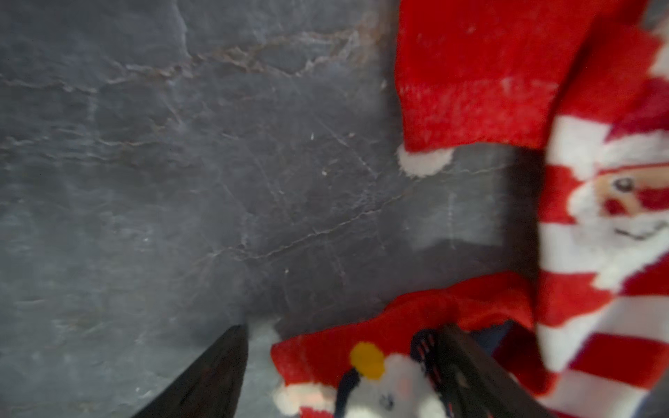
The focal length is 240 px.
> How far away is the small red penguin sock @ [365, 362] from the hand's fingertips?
The distance separating the small red penguin sock @ [365, 362] from the fingertips is 1.5cm.
